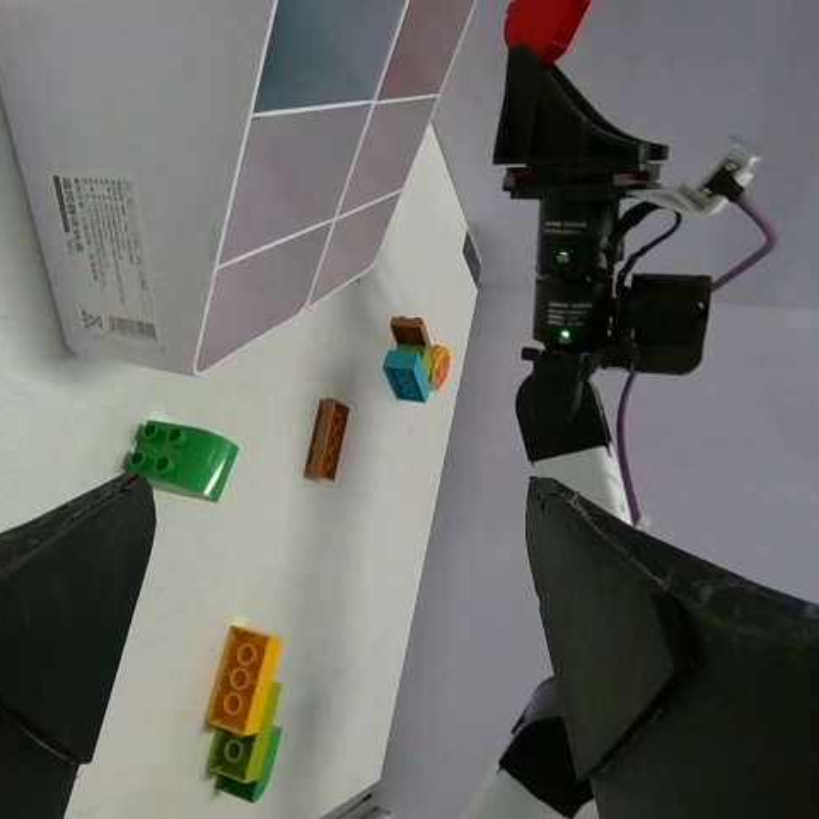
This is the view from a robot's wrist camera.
> Sweeping upward from the bottom border of the picture, would the green brick located at 239,758 be reached after the brown lego located at 326,447? Return JSON.
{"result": "no"}
> In this frame rotated by 180 degrees, is the brown lego located at 326,447 to the right or left of the green lego located at 181,459? Return JSON.
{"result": "left"}
> Between the claim that the brown lego located at 326,447 is further left than the green lego located at 181,459 and the claim that the green lego located at 181,459 is further left than the brown lego located at 326,447, which is correct, the first claim or the second claim? Return JSON.
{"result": "the second claim"}
> Compared with the green brick located at 239,758, does the green lego located at 181,459 have more room between it and the photo's bottom edge? Return JSON.
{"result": "yes"}
> Does the green brick located at 239,758 lie within pixel columns width / 2 to width? Return JSON.
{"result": "no"}
> From the camera's view, is it false that the green brick located at 239,758 is to the left of the gripper? Return JSON.
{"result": "no"}
